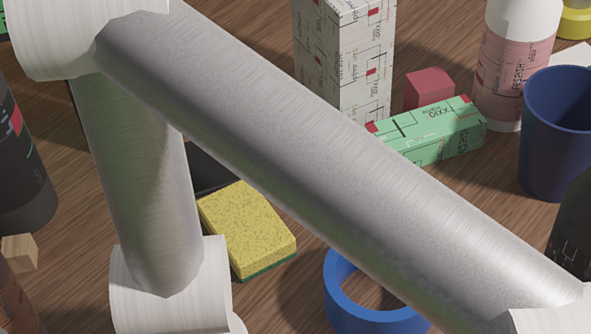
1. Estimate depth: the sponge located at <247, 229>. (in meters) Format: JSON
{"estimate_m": 0.678}
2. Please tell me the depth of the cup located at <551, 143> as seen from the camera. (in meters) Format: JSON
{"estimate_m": 0.648}
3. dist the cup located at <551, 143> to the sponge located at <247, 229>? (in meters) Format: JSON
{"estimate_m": 0.276}
